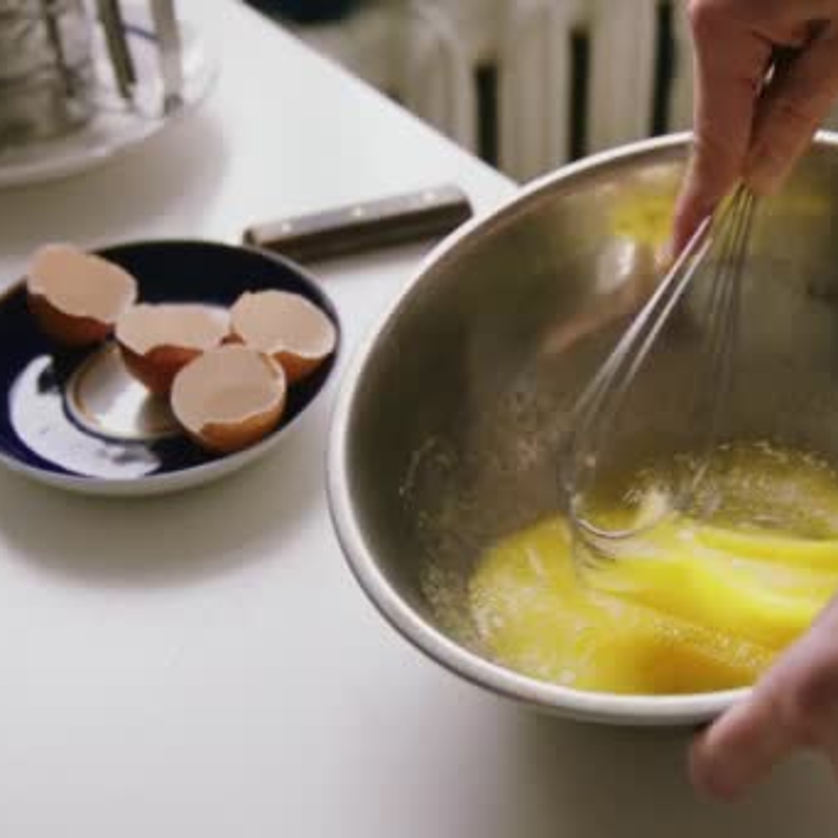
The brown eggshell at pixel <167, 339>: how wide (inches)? About 1.7 inches, judging by the image.
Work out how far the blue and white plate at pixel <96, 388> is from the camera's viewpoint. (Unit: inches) It's roughly 32.4 inches from the lens.
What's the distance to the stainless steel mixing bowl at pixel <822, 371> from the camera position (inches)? 32.5 inches, roughly.
